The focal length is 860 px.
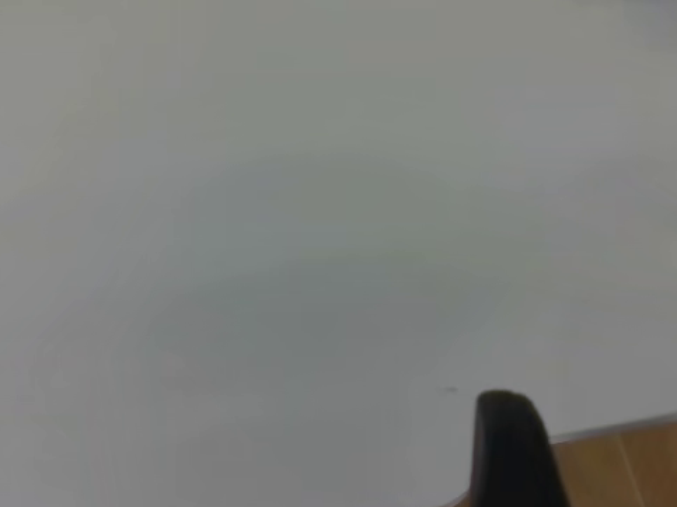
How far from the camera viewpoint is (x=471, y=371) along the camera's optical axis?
0.49 metres

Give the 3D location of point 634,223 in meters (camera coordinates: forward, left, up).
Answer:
(0.530, -0.183, 0.019)

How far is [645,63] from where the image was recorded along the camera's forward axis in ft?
1.91

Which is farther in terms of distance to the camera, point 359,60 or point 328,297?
point 359,60

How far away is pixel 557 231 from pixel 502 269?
43 millimetres

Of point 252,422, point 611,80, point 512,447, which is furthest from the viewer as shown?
point 611,80

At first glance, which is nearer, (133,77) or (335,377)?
(335,377)

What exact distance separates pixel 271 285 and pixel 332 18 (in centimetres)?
20.7

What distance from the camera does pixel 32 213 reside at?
1.794ft

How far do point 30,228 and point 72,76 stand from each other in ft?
0.38

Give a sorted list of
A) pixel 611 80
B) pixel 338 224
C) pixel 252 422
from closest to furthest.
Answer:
pixel 252 422
pixel 338 224
pixel 611 80

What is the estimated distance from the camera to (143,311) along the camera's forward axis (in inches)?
20.32

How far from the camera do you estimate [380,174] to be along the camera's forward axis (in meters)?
0.55

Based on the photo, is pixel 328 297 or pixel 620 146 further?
pixel 620 146

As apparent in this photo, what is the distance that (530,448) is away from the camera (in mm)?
106

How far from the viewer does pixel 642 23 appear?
0.59 m

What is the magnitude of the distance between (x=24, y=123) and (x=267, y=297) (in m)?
0.21

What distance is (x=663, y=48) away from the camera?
0.58 meters

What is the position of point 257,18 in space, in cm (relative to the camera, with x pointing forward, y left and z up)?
(60.8, 5.7, 16.6)

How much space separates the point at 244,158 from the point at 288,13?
0.12m

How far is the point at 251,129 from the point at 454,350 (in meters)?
0.20

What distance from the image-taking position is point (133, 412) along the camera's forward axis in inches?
19.28

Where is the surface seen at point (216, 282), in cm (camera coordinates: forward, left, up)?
(52.3, 7.4, -1.8)
